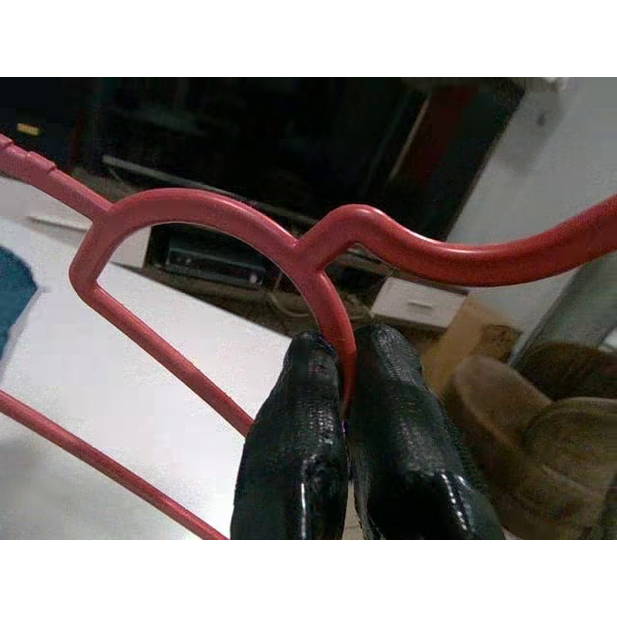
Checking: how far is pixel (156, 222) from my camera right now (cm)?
10.1
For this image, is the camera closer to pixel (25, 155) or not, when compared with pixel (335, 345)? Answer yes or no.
no
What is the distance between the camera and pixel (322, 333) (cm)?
8.8
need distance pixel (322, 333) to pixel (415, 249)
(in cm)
2.8
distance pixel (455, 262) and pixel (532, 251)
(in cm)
1.3
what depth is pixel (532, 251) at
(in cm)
6.9
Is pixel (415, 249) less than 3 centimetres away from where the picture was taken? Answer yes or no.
no
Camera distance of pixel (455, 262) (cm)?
7.3
